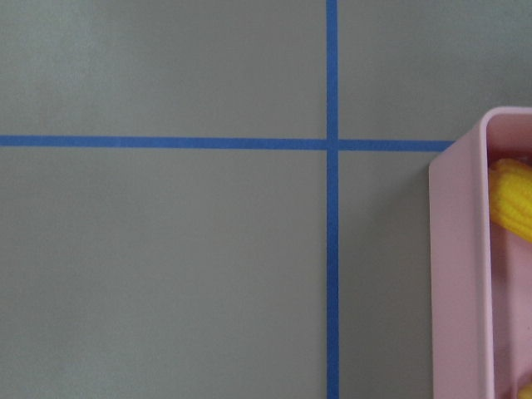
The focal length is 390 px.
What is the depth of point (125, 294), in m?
0.32
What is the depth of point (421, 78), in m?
0.34
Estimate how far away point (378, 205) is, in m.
0.33
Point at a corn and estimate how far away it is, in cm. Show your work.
Location: (510, 174)
Edges: (510, 159), (510, 230)
Apparent size = 230 − 159 = 71 px
True size ≈ 5.6 cm
Depth = focal length × true size / apparent size = 390 × 5.6 / 71 = 30.8 cm
